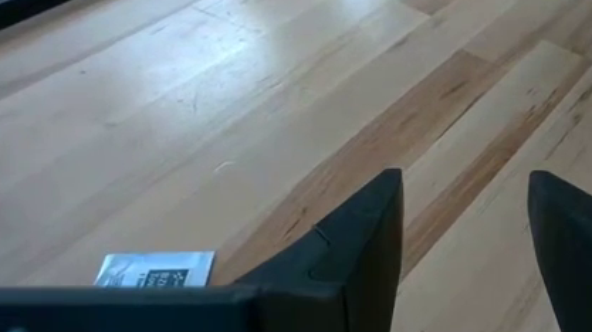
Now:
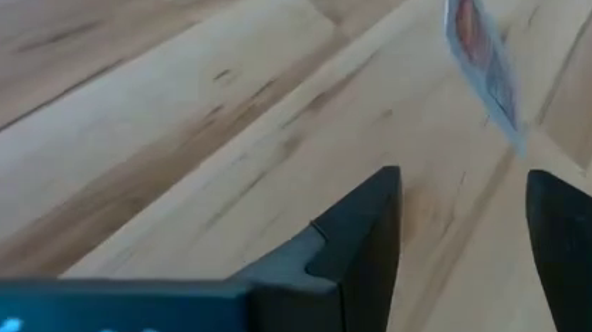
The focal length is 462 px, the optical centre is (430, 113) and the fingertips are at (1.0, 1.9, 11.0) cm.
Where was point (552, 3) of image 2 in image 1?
out of view
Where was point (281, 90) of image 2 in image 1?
[562, 92]
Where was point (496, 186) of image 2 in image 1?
out of view
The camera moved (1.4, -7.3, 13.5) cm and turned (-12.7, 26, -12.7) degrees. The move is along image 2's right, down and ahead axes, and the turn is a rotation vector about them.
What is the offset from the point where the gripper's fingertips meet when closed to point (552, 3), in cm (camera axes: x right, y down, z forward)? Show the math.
Match in image 1: out of view, so can't triangulate
Estimated depth ≈ 31.6 cm
Right of the camera = (x - centre x) · depth / focal length = (552 - 430) · 31.6 / 462 = 8.3 cm
Down from the camera = (y - centre y) · depth / focal length = (3 - 113) · 31.6 / 462 = -7.5 cm
From the fingertips = (right, down, depth) - fingertips = (8.3, -7.5, 31.6) - (1.0, 1.9, 11.0) = (7.3, -9.4, 20.6) cm
Would the fingertips close on that exact spot? no
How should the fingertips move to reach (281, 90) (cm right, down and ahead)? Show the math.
Match in image 1: (562, 92)
Lens distortion: small
Corrected for the turn = (562, 92) rotated by (12.7, -26, 12.7) degrees = (363, -6)
Parallax in y = -6 - 90 = -96 px
Pixels from centre = -6 - 113 = -119 px
Depth = (focal length · move down - pixels from centre · move ahead) / parallax = (462 · (-7.3) - (-119) · 13.5) / (-96) = (-3372.6 - (-1606.5)) / (-96) = -1766.1 / (-96) = 18.4 cm
Right of the camera = (x - centre x) · depth / focal length = (281 - 430) · 18.4 / 462 = -5.9 cm
Down from the camera = (y - centre y) · depth / focal length = (90 - 113) · 18.4 / 462 = -0.9 cm
From the fingertips = (right, down, depth) - fingertips = (-5.9, -0.9, 18.4) - (1.0, 1.9, 11.0) = (-6.9, -2.8, 7.4) cm
Would the fingertips close on that exact spot? no
